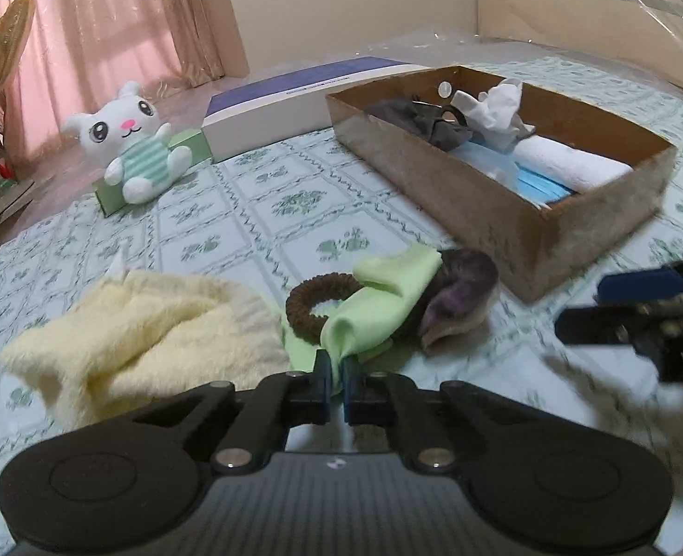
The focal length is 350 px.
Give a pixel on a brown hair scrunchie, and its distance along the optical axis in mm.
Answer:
(305, 305), 193 mm

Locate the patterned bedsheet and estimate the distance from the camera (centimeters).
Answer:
(252, 211), 32.4 centimeters

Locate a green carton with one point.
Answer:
(193, 146)

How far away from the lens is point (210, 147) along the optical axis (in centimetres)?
44.0

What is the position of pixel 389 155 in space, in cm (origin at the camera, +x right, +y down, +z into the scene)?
(4.2, -10.7, 28.8)

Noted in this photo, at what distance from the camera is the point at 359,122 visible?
32.2cm

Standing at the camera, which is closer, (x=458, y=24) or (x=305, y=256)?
(x=305, y=256)

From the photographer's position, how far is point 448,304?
15.5 centimetres

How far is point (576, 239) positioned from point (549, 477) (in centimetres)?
16.7

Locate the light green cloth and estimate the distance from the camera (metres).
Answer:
(382, 300), 0.151 metres

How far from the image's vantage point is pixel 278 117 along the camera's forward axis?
1.452 feet

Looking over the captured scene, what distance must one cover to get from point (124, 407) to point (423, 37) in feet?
4.894

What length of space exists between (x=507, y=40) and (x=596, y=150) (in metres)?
1.419

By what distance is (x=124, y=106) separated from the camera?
356mm

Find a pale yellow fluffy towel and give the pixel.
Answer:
(149, 332)

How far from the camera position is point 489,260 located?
0.163 meters

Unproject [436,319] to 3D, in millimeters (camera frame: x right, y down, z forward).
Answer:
(44, 19, 157)

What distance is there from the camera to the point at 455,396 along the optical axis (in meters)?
0.087

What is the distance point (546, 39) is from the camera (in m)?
1.083

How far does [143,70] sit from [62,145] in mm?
638

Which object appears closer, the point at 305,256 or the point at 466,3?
the point at 305,256

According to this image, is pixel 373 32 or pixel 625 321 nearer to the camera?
pixel 625 321
